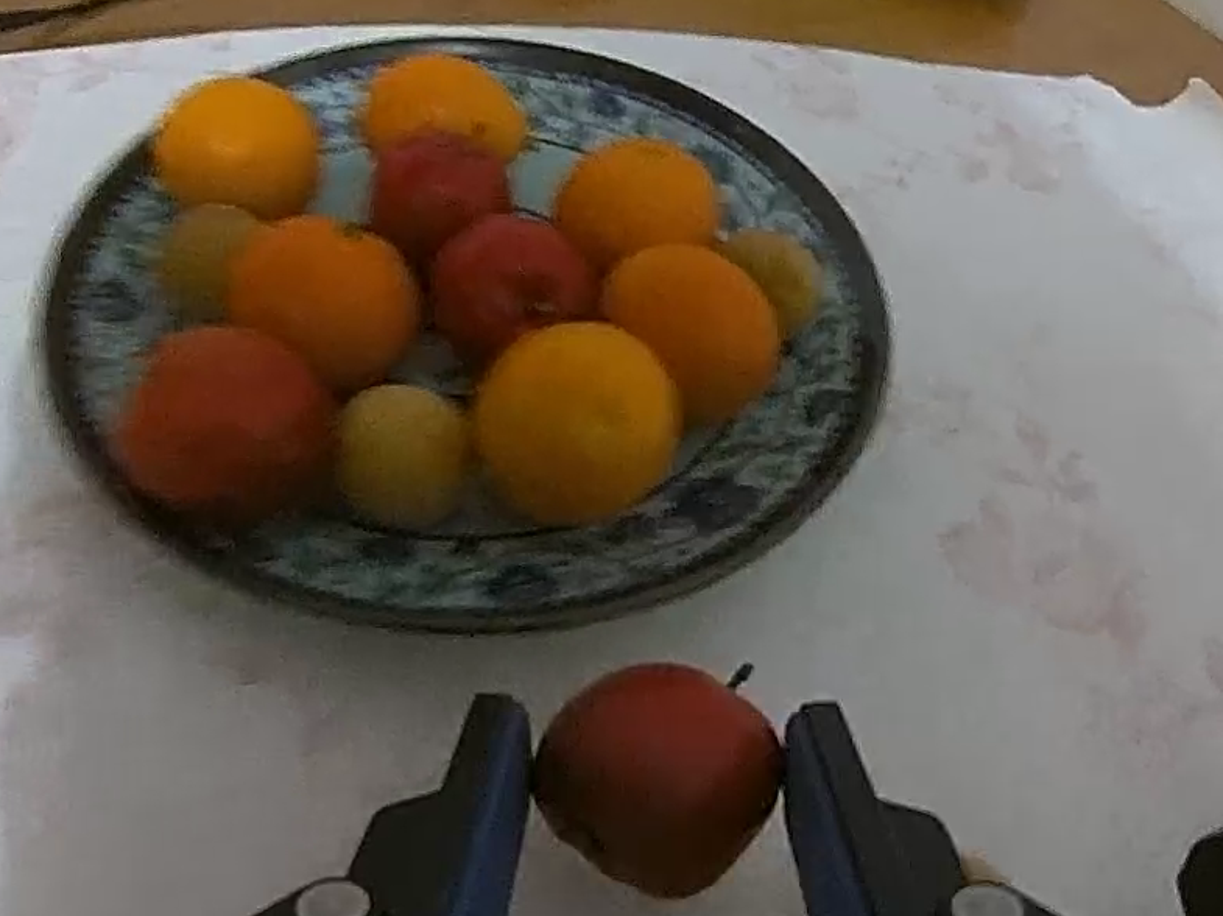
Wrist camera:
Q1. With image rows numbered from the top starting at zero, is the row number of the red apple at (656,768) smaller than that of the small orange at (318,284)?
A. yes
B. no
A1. B

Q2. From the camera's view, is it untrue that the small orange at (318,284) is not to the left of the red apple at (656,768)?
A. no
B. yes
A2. B

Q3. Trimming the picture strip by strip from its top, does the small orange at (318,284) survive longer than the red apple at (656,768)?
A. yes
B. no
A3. B

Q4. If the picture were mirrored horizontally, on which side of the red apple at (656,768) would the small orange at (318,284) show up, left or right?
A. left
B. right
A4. B

